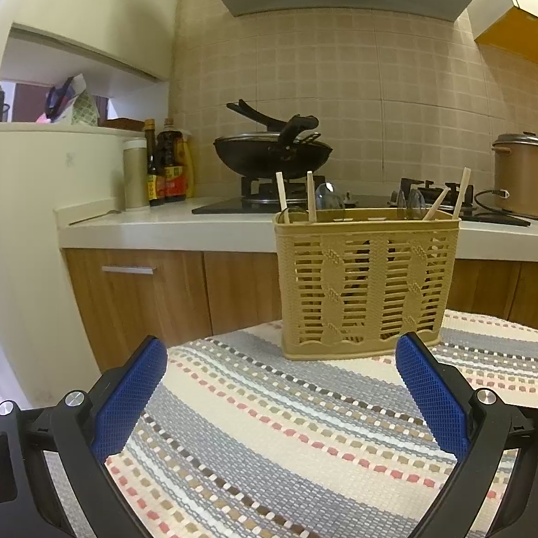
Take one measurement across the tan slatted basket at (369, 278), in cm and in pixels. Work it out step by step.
True size ≈ 16.3 cm
Opposite edges: (365, 208), (375, 355)
Size in the image = √((375 − 365)² + (355 − 208)²) = 147 px
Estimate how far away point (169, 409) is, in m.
0.22
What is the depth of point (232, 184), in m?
1.05
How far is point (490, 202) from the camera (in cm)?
73.7
